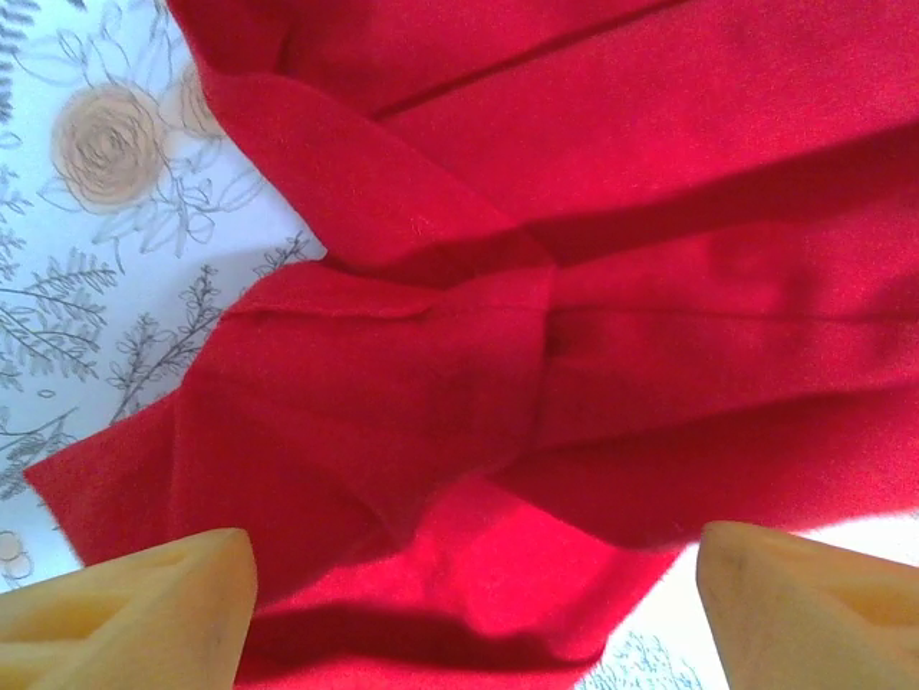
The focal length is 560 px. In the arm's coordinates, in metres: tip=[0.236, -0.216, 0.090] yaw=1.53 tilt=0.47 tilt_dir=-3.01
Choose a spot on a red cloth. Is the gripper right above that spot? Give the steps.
Red cloth: at (461, 442)
Spot straight below the gripper: (491, 479)
Gap right in the image ≈ -0.006 m
Gap up in the image ≈ 0.012 m
Image right, in the arm's axes = (cos(yaw), sin(yaw)) = (cos(1.53), sin(1.53)) = (0.041, 0.999)
Image up, in the arm's axes = (-sin(yaw), cos(yaw)) = (-0.999, 0.041)
Move = gap right × image right + gap up × image up = -0.006 × (0.041, 0.999) + 0.012 × (-0.999, 0.041) = (-0.012, -0.006) m
New position = tip + move = (0.236, -0.216) + (-0.012, -0.006) = (0.224, -0.222) m
Distance to move = √((-0.012)² + (-0.006)²) = 0.013 m
Lined up (within 0.02 m)? 0.013 < 0.02, so yes
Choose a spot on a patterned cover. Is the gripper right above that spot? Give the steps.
Patterned cover: at (138, 219)
Spot straight below the gripper: (491, 479)
Gap right in the image ≈ -0.113 m
Gap up in the image ≈ 0.078 m
Image right, in the arm's axes = (cos(yaw), sin(yaw)) = (cos(1.53), sin(1.53)) = (0.041, 0.999)
Image up, in the arm's axes = (-sin(yaw), cos(yaw)) = (-0.999, 0.041)
Move = gap right × image right + gap up × image up = -0.113 × (0.041, 0.999) + 0.078 × (-0.999, 0.041) = (-0.083, -0.110) m
New position = tip + move = (0.236, -0.216) + (-0.083, -0.110) = (0.153, -0.326) m
Distance to move = √((-0.083)² + (-0.110)²) = 0.138 m
Lined up (within 0.02 m)? 0.138 ≥ 0.02, so no
